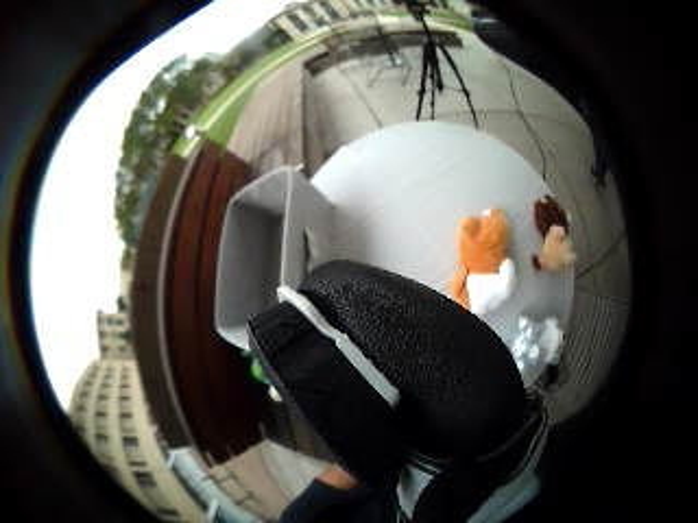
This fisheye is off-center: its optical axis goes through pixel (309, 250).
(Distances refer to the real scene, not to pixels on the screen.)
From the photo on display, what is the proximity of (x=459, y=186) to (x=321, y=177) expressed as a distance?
13.39 inches

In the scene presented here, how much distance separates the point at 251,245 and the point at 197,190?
95.6cm

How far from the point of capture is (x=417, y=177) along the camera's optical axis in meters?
0.307

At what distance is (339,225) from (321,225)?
0.155 ft

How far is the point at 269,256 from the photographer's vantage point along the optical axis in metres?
0.498

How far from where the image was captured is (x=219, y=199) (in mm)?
1163

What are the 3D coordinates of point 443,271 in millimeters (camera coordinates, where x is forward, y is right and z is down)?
(247, 235, 37)

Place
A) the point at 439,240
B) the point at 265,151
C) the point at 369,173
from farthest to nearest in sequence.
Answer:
the point at 265,151
the point at 369,173
the point at 439,240

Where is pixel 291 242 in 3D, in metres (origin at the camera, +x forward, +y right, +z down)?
(0.284, -0.032, -0.012)

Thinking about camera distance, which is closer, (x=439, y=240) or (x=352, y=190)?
(x=439, y=240)

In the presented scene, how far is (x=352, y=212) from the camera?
373 millimetres

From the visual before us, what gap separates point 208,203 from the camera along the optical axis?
109.1 centimetres

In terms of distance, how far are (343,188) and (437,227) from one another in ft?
0.763

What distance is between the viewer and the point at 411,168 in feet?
1.043

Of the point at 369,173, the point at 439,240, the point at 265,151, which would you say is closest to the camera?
the point at 439,240

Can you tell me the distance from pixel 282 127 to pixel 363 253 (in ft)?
5.176

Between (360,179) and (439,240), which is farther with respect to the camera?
(360,179)

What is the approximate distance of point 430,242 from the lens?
27.0 centimetres

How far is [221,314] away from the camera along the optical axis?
0.393 m

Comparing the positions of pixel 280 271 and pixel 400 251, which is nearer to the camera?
pixel 400 251

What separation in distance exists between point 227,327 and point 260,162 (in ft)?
4.572

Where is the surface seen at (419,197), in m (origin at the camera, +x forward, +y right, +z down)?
(0.297, 0.223, -0.108)

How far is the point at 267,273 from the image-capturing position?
1.609ft
